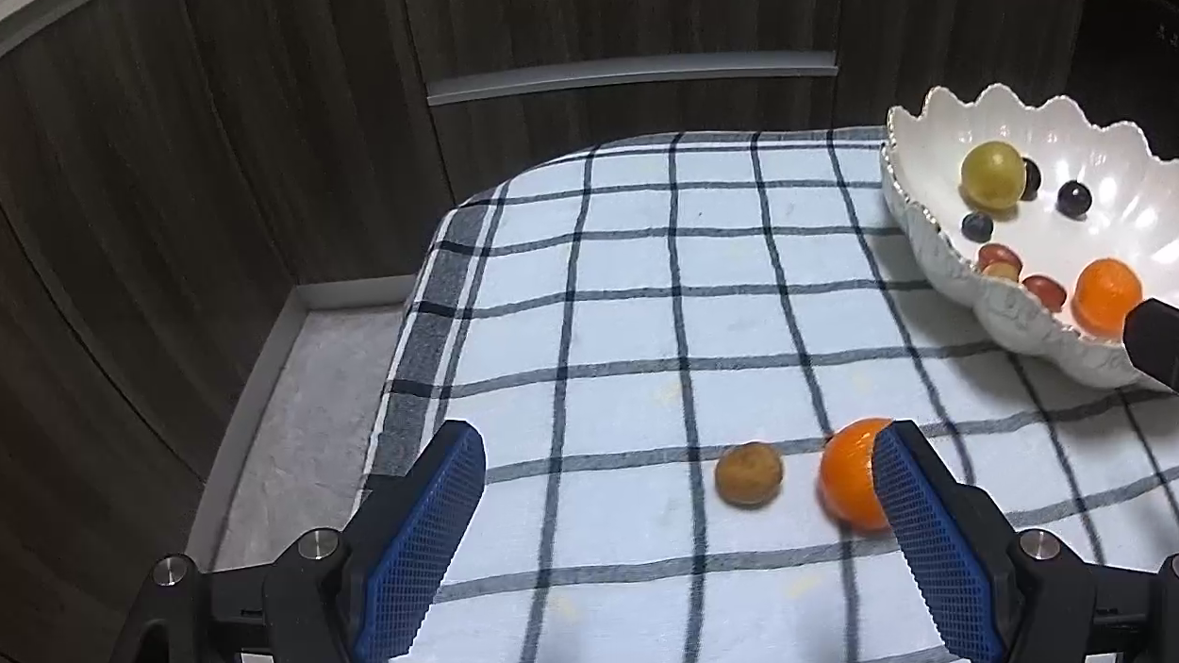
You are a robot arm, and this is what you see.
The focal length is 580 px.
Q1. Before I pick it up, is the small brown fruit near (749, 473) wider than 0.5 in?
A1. Yes.

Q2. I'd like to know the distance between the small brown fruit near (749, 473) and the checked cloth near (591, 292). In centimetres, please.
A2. 14.8 cm.

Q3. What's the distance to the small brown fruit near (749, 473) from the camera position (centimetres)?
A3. 21.9 cm.

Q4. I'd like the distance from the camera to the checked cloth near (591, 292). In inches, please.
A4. 12.8 in.

